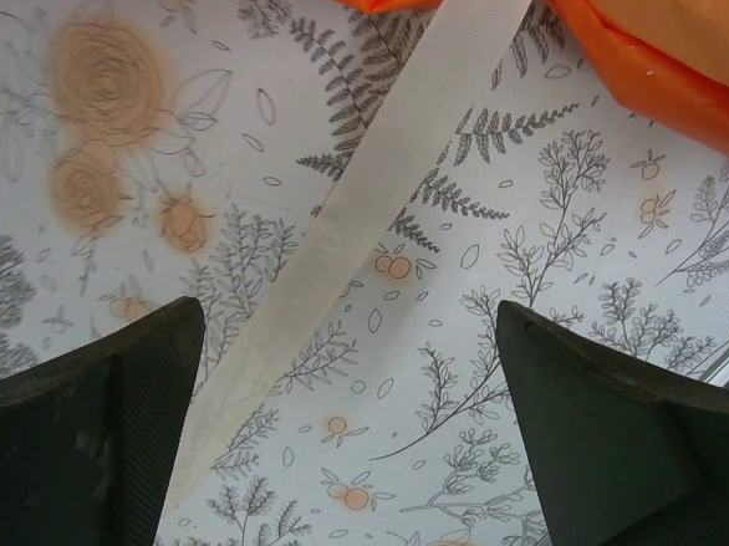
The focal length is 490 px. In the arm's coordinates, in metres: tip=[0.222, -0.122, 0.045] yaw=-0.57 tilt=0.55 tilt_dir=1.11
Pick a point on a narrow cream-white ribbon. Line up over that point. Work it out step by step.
Narrow cream-white ribbon: pixel (454, 60)
Where the gripper would land: (356, 263)
Gap right in the picture ≈ 0.032 m
Gap up in the picture ≈ 0.072 m
Picture right, in the arm's axes = (cos(yaw), sin(yaw)) = (cos(-0.57), sin(-0.57)) = (0.842, -0.540)
Picture up, in the arm's axes = (-sin(yaw), cos(yaw)) = (0.540, 0.842)
Move = gap right × picture right + gap up × picture up = 0.032 × (0.842, -0.540) + 0.072 × (0.540, 0.842) = (0.066, 0.043) m
Target = tip + move = (0.222, -0.122) + (0.066, 0.043) = (0.288, -0.079) m
Distance to move = √(0.066² + 0.043²) = 0.079 m
Already lined up (within 0.02 m)? 0.079 ≥ 0.02, so no
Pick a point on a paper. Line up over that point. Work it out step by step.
Paper: pixel (664, 225)
Where the gripper would land: (356, 263)
Gap right in the picture ≈ 0.112 m
Gap up in the picture ≈ 0.016 m
Picture right, in the arm's axes = (cos(yaw), sin(yaw)) = (cos(-0.57), sin(-0.57)) = (0.842, -0.540)
Picture up, in the arm's axes = (-sin(yaw), cos(yaw)) = (0.540, 0.842)
Move = gap right × picture right + gap up × picture up = 0.112 × (0.842, -0.540) + 0.016 × (0.540, 0.842) = (0.103, -0.047) m
Target = tip + move = (0.222, -0.122) + (0.103, -0.047) = (0.325, -0.169) m
Distance to move = √(0.103² + (-0.047)²) = 0.113 m
Already lined up (within 0.02 m)? 0.113 ≥ 0.02, so no
